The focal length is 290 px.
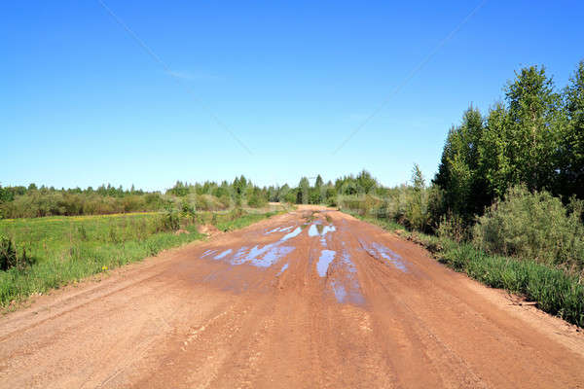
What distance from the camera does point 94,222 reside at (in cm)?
3150

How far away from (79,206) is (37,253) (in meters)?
43.3

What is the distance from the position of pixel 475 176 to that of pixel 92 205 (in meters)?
55.0

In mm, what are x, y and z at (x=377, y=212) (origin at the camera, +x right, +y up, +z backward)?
(9697, -2050, -32938)

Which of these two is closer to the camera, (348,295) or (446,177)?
(348,295)

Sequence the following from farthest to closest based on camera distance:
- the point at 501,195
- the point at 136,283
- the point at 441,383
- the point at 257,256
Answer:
the point at 501,195 → the point at 257,256 → the point at 136,283 → the point at 441,383

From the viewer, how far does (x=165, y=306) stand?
5750mm

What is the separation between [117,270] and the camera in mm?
9055

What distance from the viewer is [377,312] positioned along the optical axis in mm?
5359

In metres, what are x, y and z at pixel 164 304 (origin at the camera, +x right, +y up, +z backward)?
(-2.60, -2.24, -5.87)

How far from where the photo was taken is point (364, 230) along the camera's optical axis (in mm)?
20703

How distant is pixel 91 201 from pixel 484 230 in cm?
5642

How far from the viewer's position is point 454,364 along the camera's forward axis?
359 cm

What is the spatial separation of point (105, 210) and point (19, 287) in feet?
167

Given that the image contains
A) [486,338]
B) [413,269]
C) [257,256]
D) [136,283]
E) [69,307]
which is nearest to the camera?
[486,338]

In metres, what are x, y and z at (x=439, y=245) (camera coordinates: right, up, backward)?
(6.06, -2.10, -11.89)

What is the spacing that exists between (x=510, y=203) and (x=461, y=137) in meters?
13.2

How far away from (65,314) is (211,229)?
14.1 metres

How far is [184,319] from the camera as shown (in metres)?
5.10

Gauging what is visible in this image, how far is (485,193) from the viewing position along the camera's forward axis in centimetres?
1572

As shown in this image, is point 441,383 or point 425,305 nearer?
point 441,383

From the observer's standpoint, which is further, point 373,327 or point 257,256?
point 257,256

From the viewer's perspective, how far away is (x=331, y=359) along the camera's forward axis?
12.1ft
